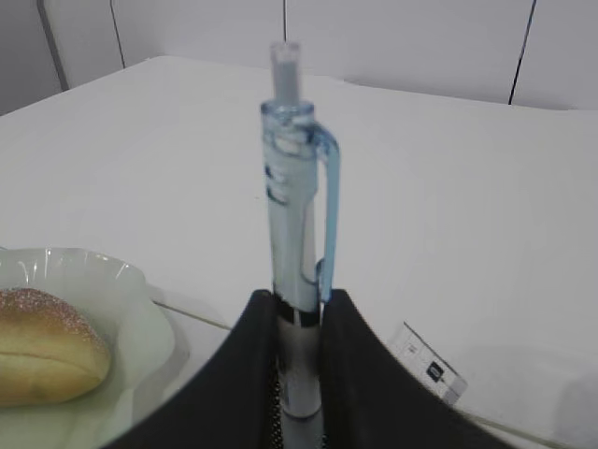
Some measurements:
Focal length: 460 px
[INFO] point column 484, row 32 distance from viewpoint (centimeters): 70.0
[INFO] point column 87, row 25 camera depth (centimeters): 101.8
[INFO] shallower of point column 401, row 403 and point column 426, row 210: point column 401, row 403
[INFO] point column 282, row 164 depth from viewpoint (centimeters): 9.1
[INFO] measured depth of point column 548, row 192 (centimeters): 49.7
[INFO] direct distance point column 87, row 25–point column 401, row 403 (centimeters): 114.8
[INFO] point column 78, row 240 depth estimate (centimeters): 43.7
